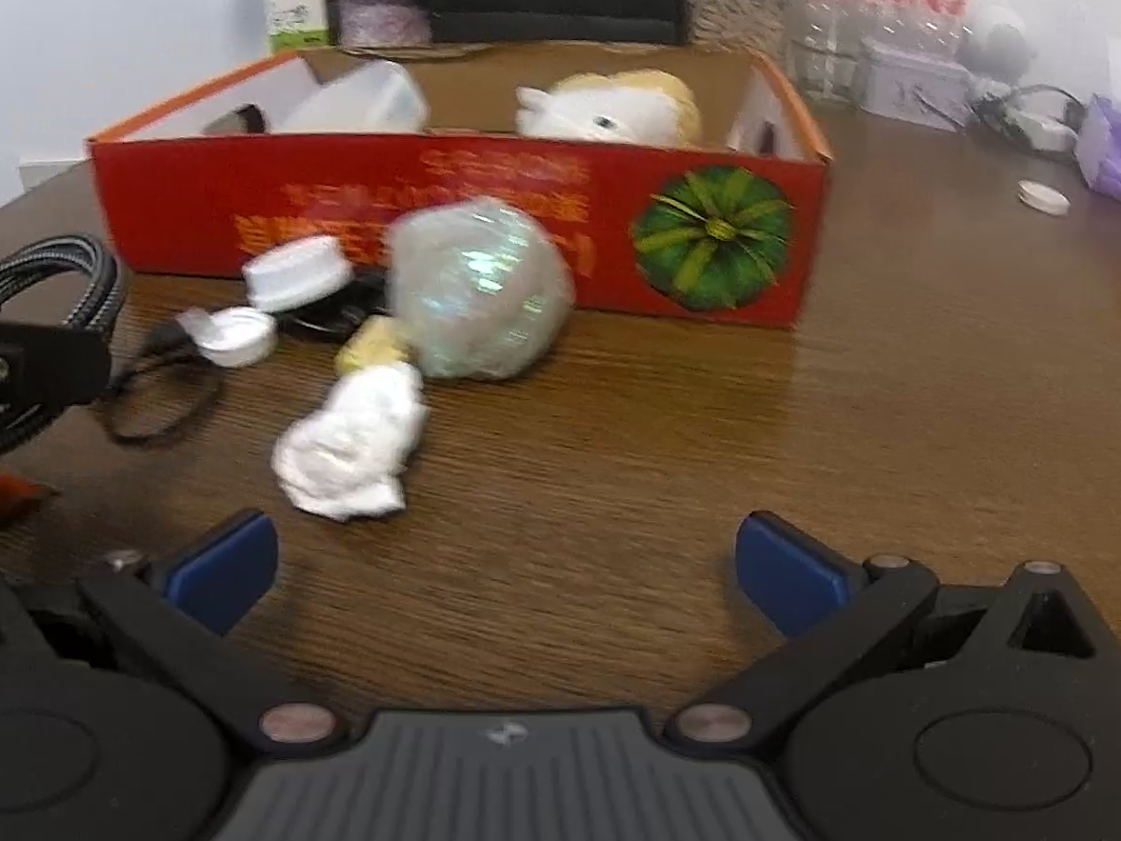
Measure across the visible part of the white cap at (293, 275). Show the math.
Actual span ≈ 4.1 cm
Edge pixels: (249, 293), (344, 255)
Apparent span = √((344 − 249)² + (293 − 255)²) = 102 px
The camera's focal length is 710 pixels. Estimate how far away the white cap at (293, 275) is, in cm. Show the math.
Depth = focal length × actual span / apparent span = 710 × 4.1 / 102 = 28.5 cm
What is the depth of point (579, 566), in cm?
18.1
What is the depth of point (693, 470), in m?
0.209
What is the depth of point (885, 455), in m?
0.210
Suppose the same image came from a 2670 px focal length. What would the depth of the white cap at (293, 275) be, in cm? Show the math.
Depth = focal length × actual span / apparent span = 2670 × 4.1 / 102 = 107.3 cm
